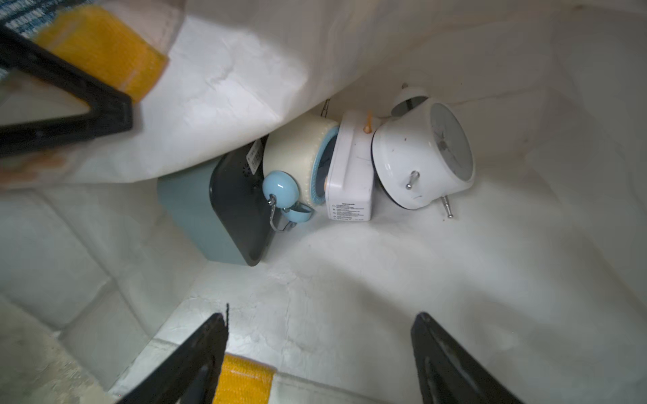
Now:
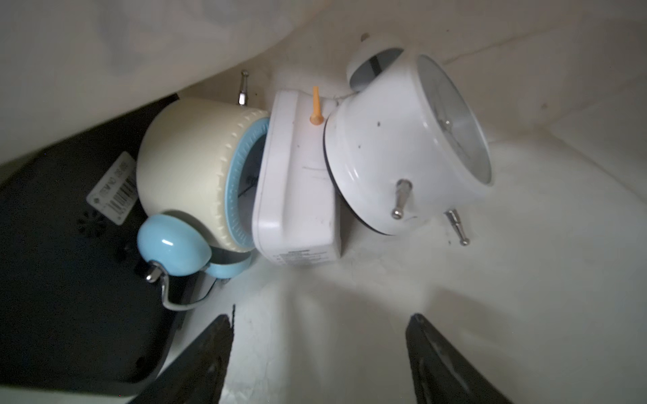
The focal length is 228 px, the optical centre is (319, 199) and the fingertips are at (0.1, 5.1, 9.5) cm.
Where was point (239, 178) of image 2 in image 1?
[320, 158]
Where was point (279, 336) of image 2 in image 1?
[327, 256]
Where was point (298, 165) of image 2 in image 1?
[354, 155]
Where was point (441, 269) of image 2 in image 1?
[433, 234]
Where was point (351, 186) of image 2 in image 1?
[384, 172]
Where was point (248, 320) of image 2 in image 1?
[308, 244]
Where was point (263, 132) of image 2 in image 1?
[335, 134]
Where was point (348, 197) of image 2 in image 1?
[381, 178]
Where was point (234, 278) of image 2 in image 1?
[299, 223]
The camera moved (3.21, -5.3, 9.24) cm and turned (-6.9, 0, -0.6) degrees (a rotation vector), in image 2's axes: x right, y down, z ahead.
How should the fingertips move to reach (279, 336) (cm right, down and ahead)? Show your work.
In image 1: (327, 256)
Lens distortion: small
Corrected for the turn = (327, 256) rotated by (6.9, 0, 0.6) degrees = (326, 228)
Parallax in y = 228 - 336 = -108 px
Pixels from centre = 228 - 199 = 29 px
Depth = (focal length * move down - pixels from centre * move ahead) / parallax = (228 * (-5.3) - 29 * 9.24) / (-108) = (-1208.4 - 267.96) / (-108) = -1476.36 / (-108) = 13.7 cm
Right of the camera: about -2.4 cm
Down from the camera: about 7.7 cm
Offset = (right, down, depth) - fingertips = (-2.4, 7.7, 13.7) - (0.1, 5.1, 9.5) = (-2.5, 2.6, 4.2) cm
Between the fingers? no
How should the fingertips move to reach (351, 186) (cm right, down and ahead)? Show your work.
In image 1: (384, 172)
Lens distortion: small, but non-square pixels can throw off triangulation
Estimated depth: about 10.8 cm
Right of the camera = (x - centre x) * depth / focal length = (351 - 319) * 10.8 / 228 = 1.5 cm
Down from the camera = (y - centre y) * depth / focal length = (186 - 199) * 10.8 / 228 = -0.6 cm
Offset = (right, down, depth) - fingertips = (1.5, -0.6, 10.8) - (0.1, 5.1, 9.5) = (1.4, -5.7, 1.3) cm
Between the fingers? no
